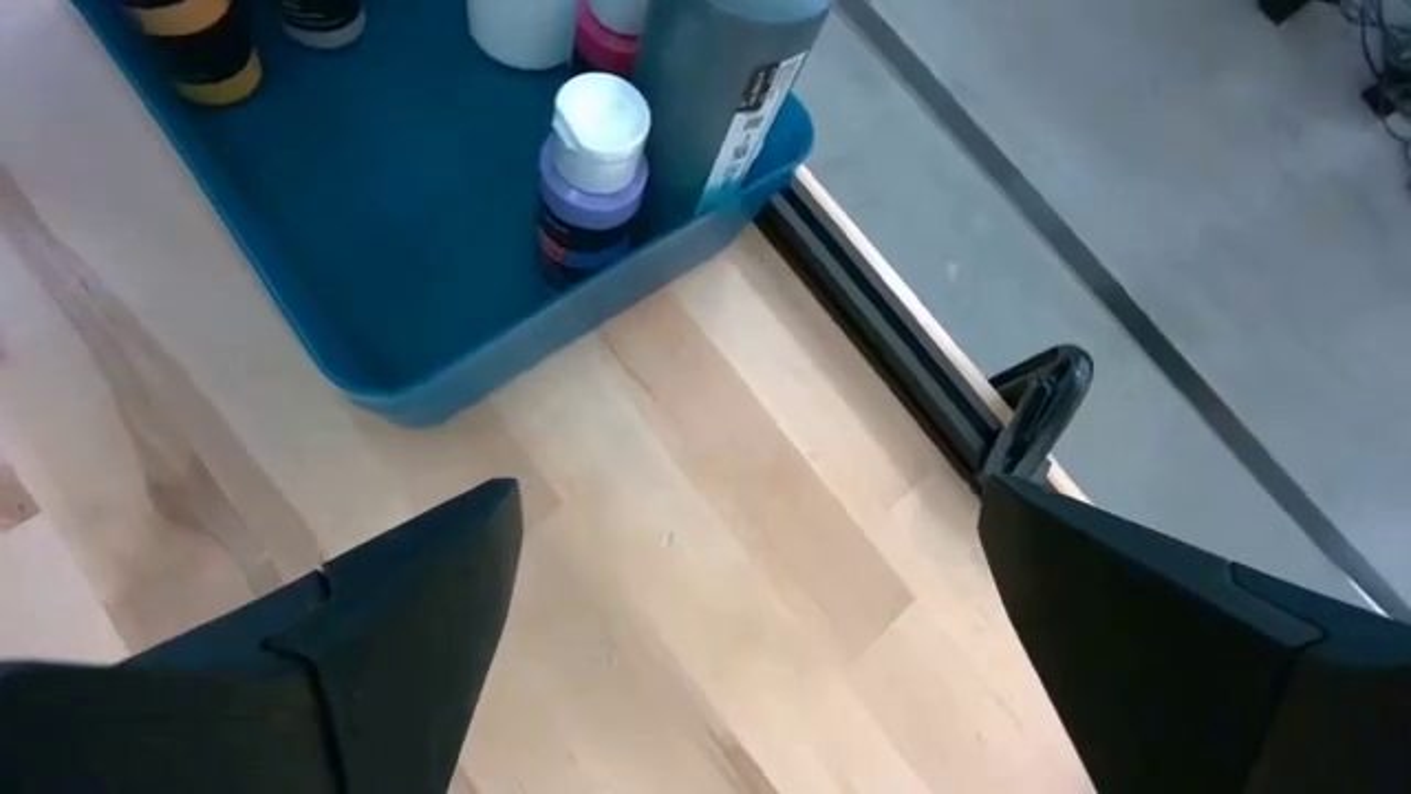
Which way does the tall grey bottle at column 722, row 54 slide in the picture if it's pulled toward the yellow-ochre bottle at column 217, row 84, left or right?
Left
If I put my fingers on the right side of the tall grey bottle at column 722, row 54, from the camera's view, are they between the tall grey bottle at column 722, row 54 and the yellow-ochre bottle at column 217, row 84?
No
